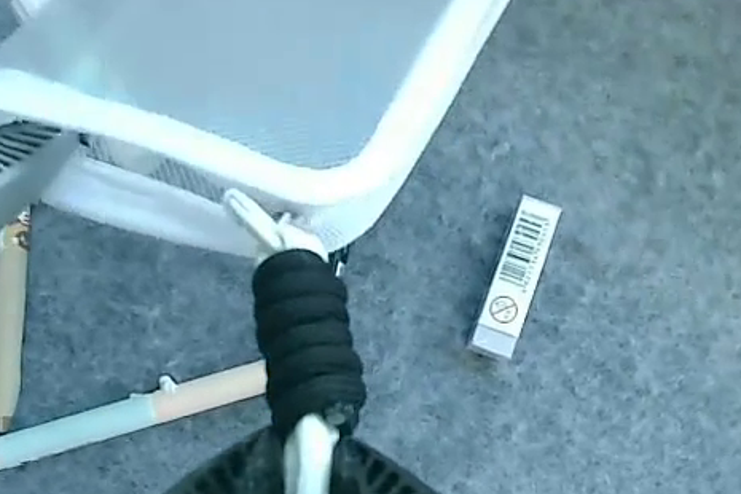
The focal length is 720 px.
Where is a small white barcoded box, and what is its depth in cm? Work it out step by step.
Position in the image: (513, 281)
Edges: (488, 354), (543, 201)
Apparent size = sqrt((543 - 488)^2 + (354 - 201)^2) = 163 px
Real size ≈ 6.1 cm
Depth = focal length * real size / apparent size = 720 * 6.1 / 163 = 26.9 cm
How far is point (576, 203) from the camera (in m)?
0.28
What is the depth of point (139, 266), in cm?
27.9
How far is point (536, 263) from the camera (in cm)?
26.5
